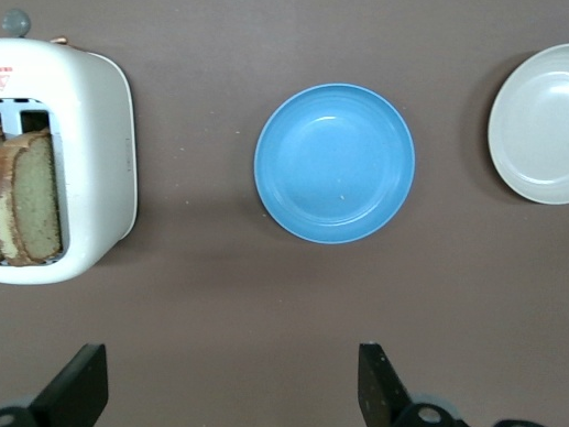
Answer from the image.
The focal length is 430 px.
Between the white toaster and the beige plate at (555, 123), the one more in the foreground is the white toaster.
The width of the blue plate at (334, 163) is 20.0 cm.
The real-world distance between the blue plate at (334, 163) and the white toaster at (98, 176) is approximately 28.4 cm.
